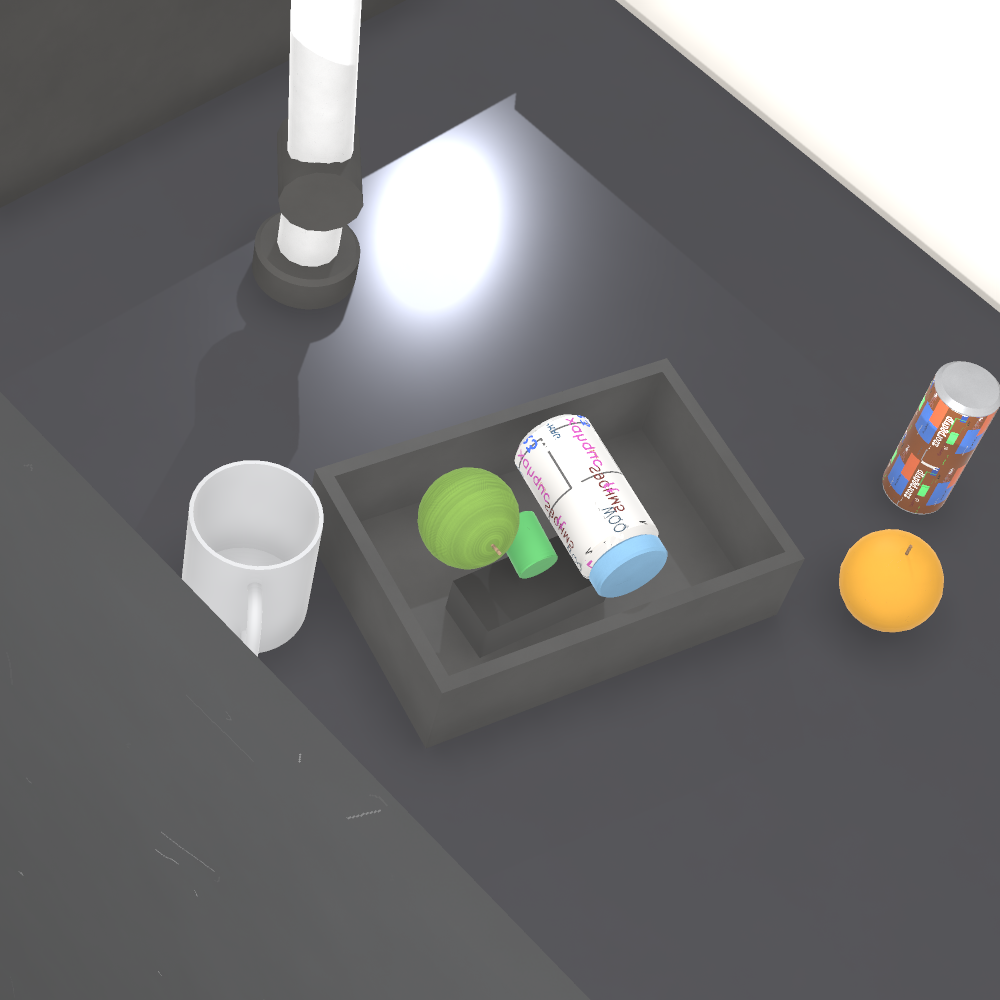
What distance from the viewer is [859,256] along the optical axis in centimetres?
189.1

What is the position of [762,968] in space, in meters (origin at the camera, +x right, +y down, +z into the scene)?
(0.177, 0.316, 1.475)

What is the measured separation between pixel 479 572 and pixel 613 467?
123mm

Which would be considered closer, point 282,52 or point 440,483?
point 440,483

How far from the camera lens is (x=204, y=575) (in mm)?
1491

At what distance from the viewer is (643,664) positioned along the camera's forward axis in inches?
63.04

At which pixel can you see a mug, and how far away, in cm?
[254, 533], 158.3 cm

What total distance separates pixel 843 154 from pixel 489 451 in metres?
0.52

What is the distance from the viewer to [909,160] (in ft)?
6.22

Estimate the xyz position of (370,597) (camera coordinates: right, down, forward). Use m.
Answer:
(-0.091, 0.068, 1.538)

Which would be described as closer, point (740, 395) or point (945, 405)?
point (945, 405)

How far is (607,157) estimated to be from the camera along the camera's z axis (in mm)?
1909

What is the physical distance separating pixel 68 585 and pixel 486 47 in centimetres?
114.6

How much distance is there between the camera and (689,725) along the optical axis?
1579mm

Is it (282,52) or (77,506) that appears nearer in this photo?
(77,506)

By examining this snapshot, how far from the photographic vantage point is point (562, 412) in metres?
1.65

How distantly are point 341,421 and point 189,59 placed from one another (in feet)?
1.15

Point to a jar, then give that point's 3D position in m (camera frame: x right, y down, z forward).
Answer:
(590, 505), at (0.064, 0.004, 1.556)

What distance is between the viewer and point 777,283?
185.5 centimetres
